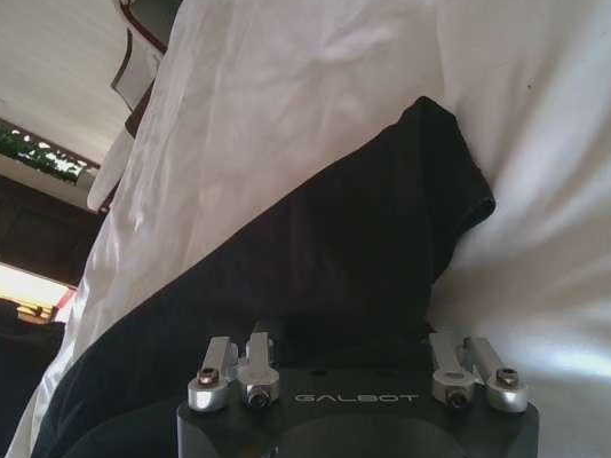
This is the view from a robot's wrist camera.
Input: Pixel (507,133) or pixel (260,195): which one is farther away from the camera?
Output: Pixel (260,195) is deeper.
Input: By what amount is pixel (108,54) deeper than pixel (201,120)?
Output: 3065 millimeters, approximately.
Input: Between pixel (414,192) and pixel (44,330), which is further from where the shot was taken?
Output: Pixel (44,330) lies farther out.
